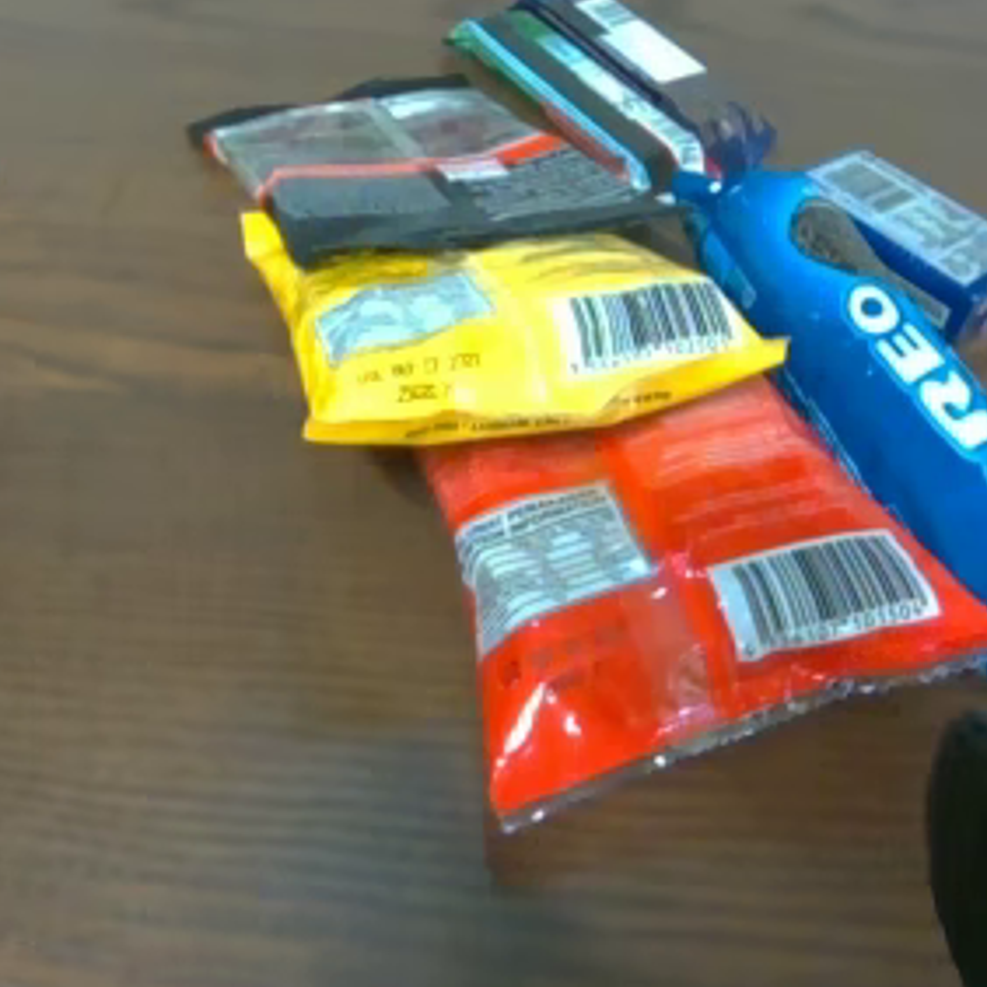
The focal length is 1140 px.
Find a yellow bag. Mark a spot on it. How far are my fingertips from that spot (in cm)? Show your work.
Where the fingertips would meet: at (358, 808), depth ≈ 9.5 cm
Yellow bag: at (530, 337), depth ≈ 26.4 cm
Forward = object depth - fingertip depth = 26.4 - 9.5 = 16.9 cm
Right of the fingertips ≈ 4.0 cm
Down from the fingertips ≈ -4.7 cm
Total distance = √(forward² + right² + down²) = √(16.9² + 4.0² + (-4.7)²) = 18.0 cm
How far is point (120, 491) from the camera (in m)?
0.30
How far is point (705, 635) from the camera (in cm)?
22.1
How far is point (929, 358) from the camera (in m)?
0.28
